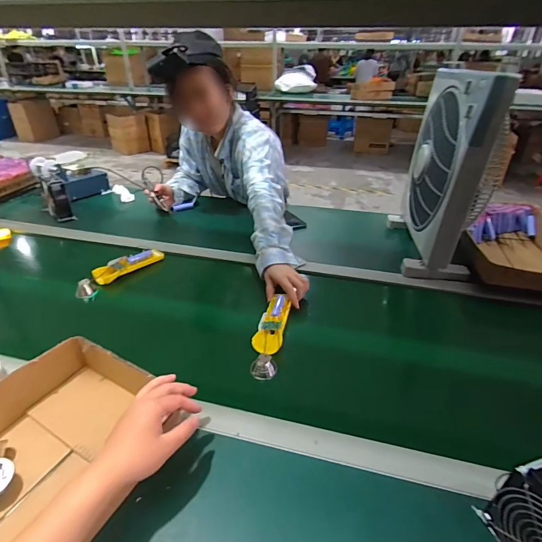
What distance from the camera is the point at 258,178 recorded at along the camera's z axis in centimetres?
94.6

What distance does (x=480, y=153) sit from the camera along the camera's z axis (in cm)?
63.5

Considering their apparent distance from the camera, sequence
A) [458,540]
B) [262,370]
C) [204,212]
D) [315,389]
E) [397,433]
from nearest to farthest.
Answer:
[458,540]
[262,370]
[397,433]
[315,389]
[204,212]

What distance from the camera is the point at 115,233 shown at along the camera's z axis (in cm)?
124.2

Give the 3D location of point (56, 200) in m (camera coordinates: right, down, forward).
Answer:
(-0.612, -0.202, 1.007)

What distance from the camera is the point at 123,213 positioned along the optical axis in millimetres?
1229

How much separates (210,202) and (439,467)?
3.207 ft

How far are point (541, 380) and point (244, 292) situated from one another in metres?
0.840

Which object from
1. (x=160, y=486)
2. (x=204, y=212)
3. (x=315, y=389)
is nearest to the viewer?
(x=160, y=486)

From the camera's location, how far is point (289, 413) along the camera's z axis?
45.03 inches

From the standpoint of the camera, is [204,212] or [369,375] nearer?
[369,375]

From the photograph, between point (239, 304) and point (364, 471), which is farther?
point (239, 304)

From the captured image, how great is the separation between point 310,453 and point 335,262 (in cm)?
90.1

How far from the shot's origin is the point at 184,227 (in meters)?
1.213

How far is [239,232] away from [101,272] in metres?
0.490

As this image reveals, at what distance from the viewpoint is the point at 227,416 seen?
0.510 metres

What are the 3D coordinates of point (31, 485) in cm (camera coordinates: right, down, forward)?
(-29.0, 25.9, 42.6)

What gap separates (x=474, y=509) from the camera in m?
0.403

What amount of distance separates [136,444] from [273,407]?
86.5 cm

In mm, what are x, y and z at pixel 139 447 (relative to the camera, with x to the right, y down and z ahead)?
(-140, 188, 375)

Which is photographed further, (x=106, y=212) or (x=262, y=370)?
(x=106, y=212)

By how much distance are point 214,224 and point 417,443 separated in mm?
868

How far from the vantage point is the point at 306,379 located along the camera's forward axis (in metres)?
1.111
